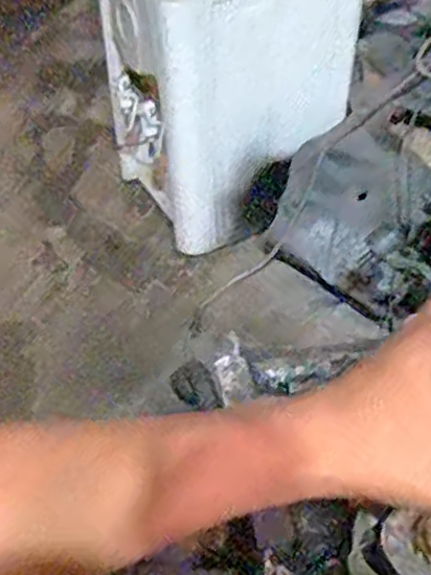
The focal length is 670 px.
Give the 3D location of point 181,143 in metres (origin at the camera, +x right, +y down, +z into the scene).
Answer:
(-0.055, -0.229, 1.059)

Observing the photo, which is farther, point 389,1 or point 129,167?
point 129,167

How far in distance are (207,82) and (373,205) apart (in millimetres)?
317

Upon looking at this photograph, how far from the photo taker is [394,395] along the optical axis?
0.27 metres

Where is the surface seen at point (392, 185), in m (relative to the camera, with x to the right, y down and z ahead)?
(0.266, -0.155, 1.049)

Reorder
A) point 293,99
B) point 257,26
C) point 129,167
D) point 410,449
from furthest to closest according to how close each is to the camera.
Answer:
point 129,167
point 293,99
point 257,26
point 410,449

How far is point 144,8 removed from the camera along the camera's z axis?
933mm

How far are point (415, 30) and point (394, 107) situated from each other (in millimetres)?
122

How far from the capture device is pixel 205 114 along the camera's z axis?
1.02m

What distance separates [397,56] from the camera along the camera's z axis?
1.04 metres

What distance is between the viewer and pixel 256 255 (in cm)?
113.1

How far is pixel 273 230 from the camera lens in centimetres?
112.1

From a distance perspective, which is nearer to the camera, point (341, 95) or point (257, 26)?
point (257, 26)

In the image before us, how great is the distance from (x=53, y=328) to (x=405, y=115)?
0.64m

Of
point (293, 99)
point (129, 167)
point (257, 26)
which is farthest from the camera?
point (129, 167)

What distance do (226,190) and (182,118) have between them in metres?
0.15

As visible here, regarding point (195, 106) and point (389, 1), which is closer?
point (195, 106)

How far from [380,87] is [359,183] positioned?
14.7cm

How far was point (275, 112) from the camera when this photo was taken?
1048 millimetres

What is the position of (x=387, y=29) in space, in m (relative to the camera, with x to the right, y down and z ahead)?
(0.263, -0.400, 1.069)

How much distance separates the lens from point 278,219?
43.92 inches

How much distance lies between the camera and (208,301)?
3.701 ft

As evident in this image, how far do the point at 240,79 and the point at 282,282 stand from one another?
0.34 meters
